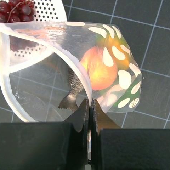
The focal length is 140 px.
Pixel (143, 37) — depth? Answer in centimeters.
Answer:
33.1 centimeters
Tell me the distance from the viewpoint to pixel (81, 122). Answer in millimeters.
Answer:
81 millimeters
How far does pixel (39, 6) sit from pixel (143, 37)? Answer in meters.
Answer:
0.280 meters
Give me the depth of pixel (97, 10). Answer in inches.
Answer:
13.5 inches
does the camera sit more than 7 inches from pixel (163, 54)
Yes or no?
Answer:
yes
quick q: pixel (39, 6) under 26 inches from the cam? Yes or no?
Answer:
yes
